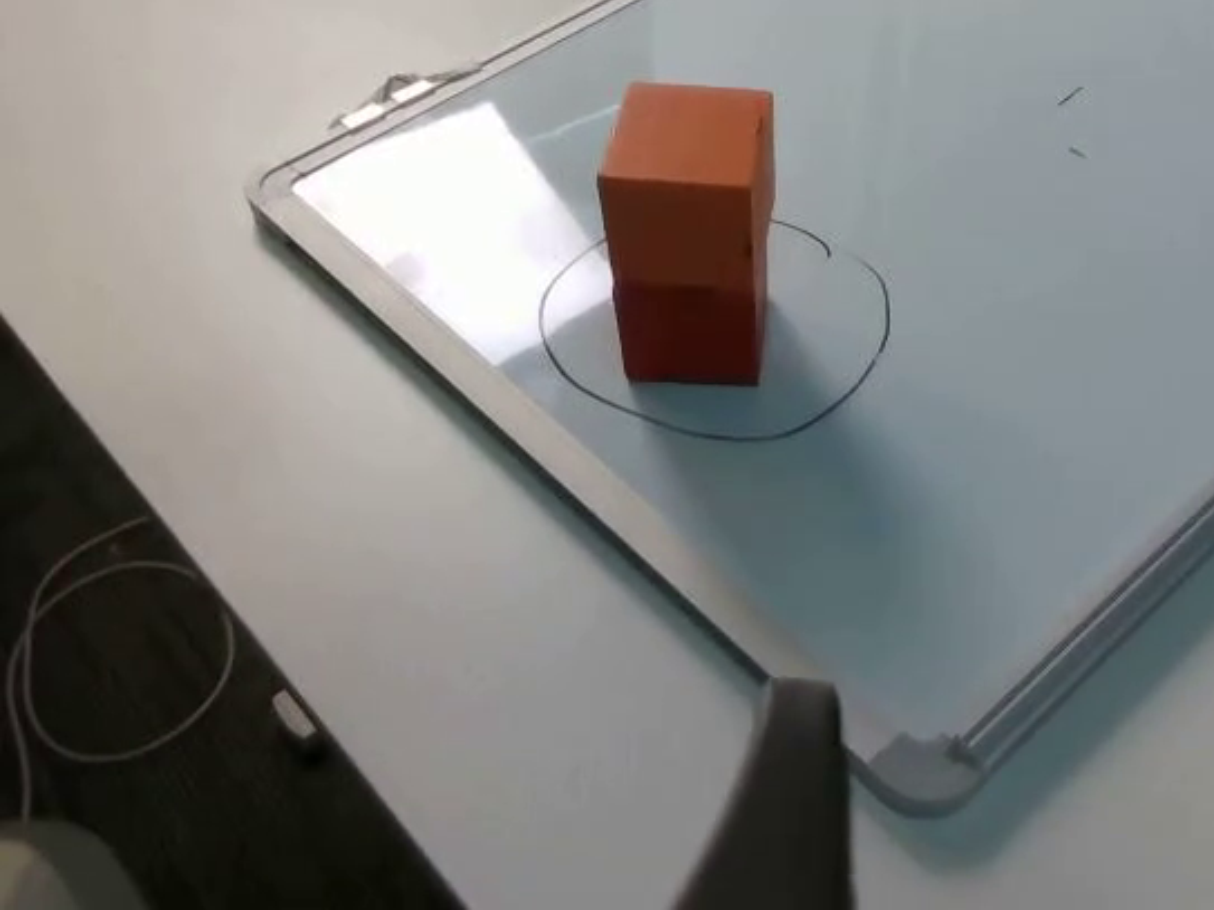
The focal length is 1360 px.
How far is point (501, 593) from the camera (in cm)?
45.5
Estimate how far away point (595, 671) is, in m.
0.43
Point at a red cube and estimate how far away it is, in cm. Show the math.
Position in the image: (687, 332)
Edge pixels: (676, 381), (690, 86)
Apparent size = sqrt((690 - 676)**2 + (381 - 86)**2) = 295 px
Actual size ~ 10.7 cm
Depth = focal length * actual size / apparent size = 1360 * 10.7 / 295 = 49.3 cm
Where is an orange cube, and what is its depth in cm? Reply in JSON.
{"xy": [689, 173], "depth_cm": 43.2}
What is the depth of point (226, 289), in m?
0.56
